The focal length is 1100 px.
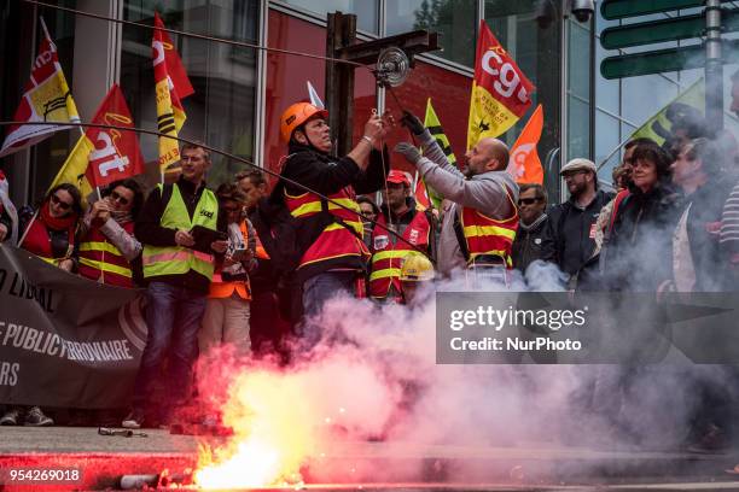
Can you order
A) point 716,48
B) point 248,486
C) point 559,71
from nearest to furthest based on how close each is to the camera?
point 248,486 < point 716,48 < point 559,71

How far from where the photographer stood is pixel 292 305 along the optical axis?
6.30 m

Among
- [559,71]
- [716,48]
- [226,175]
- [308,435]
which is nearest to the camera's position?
[308,435]

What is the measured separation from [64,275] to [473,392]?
9.60ft

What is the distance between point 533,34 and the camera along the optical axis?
57.1ft

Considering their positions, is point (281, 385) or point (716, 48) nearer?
point (281, 385)

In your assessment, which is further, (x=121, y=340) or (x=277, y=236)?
(x=121, y=340)

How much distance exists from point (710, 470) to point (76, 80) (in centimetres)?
743

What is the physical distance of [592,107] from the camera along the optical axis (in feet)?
60.3

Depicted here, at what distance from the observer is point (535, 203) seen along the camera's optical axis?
321 inches

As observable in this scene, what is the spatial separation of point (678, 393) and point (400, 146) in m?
2.05

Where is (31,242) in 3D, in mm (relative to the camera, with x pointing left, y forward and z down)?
(2246, 7348, -20)

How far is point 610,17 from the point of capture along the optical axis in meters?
8.20

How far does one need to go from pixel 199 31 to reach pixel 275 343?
16.1 feet

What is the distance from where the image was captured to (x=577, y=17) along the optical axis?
12.3 metres

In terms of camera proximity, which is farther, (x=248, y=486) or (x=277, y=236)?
(x=277, y=236)

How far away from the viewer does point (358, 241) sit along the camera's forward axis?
20.6 feet

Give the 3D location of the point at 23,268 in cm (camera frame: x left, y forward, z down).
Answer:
(219, 698, 14)

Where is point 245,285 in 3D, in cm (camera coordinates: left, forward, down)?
(83, 744, 26)

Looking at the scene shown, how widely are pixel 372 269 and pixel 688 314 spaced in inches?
93.8

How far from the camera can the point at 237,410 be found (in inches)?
226

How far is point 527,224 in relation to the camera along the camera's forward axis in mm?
7961

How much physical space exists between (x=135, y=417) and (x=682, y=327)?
10.9 ft
